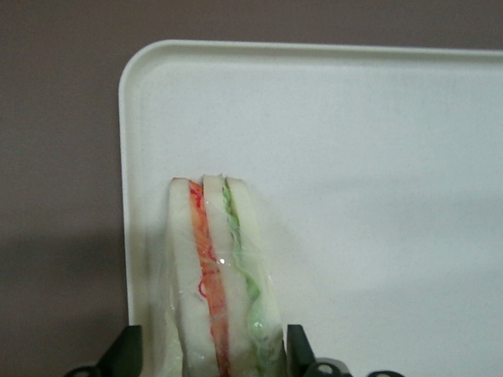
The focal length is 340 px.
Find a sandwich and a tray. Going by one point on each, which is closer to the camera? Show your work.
Sandwich: pixel (219, 286), depth: about 16.7 cm
Tray: pixel (371, 163), depth: about 25.2 cm
Comparison: 16.7 < 25.2
Closer to the camera: sandwich
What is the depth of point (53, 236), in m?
0.217
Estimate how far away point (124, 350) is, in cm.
12.6
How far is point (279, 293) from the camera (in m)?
0.237
